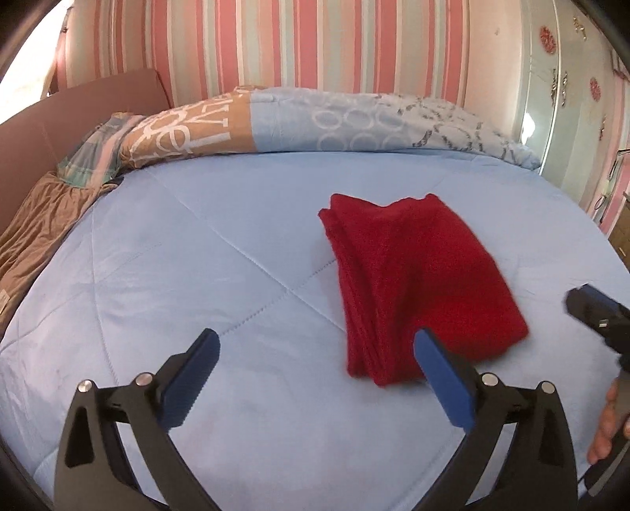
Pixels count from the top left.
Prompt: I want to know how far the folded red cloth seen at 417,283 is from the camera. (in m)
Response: Close to 0.224 metres.

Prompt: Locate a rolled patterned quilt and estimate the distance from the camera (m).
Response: 315,122, 0.647 metres

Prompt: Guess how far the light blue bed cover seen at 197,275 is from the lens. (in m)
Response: Looks like 0.311 metres.

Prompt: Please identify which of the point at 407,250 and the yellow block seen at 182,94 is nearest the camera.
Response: I can't see the yellow block here.

